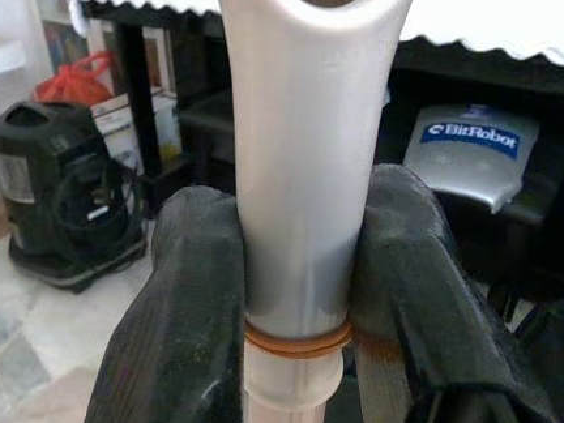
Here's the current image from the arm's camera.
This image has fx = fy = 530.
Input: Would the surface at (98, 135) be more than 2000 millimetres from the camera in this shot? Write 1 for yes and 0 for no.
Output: 0
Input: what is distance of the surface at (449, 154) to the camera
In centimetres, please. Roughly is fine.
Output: Roughly 82 centimetres.
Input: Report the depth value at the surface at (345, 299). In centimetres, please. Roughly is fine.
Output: It's 9 centimetres away.
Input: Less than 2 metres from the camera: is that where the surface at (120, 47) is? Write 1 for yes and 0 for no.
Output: 1
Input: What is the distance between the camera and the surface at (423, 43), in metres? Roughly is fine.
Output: The depth is 0.80 metres.
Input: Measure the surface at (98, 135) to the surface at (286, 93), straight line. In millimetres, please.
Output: Best guess: 1226 millimetres.
